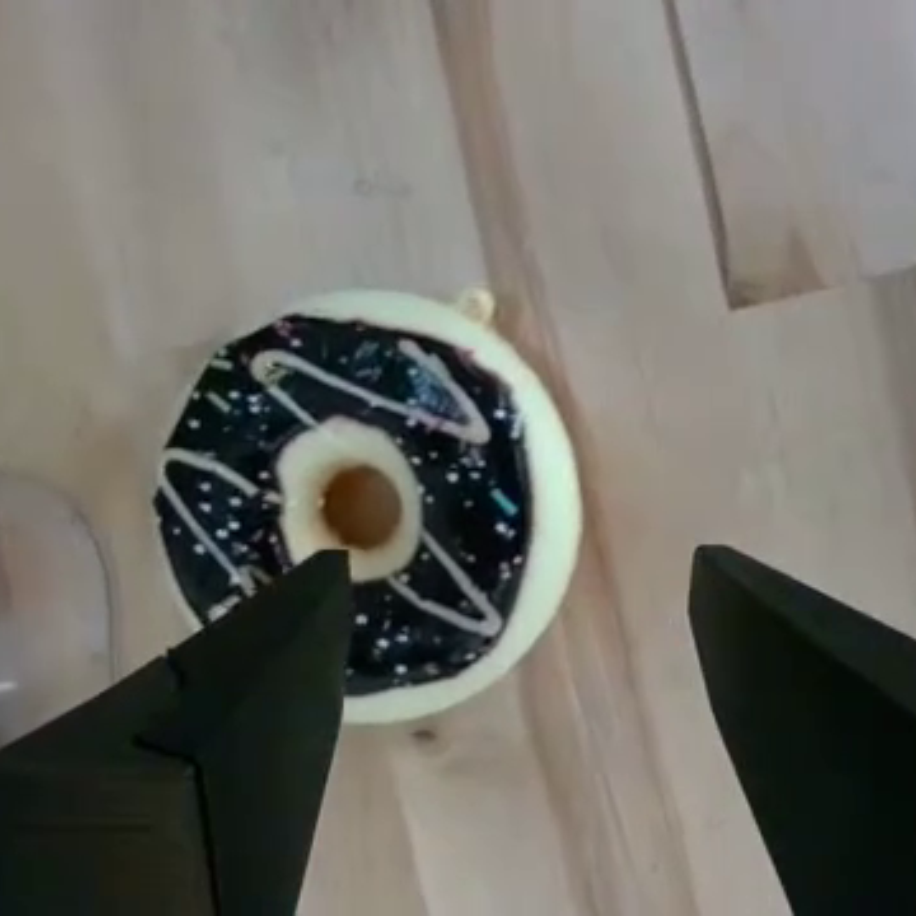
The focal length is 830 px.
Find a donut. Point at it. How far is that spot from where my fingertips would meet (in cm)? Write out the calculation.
Where the fingertips would meet: at (542, 594), depth ≈ 10.9 cm
Donut: at (367, 444), depth ≈ 14.7 cm
Ahead = object depth - fingertip depth = 14.7 - 10.9 = 3.8 cm
Right of the fingertips ≈ -2.7 cm
Down from the fingertips ≈ -2.0 cm
Total distance = sqrt(ahead^2 + right^2 + down^2) = sqrt(3.8^2 + (-2.7)^2 + (-2.0)^2) = 5.1 cm
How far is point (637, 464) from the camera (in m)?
0.164
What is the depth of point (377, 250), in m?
0.172
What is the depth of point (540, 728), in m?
0.173
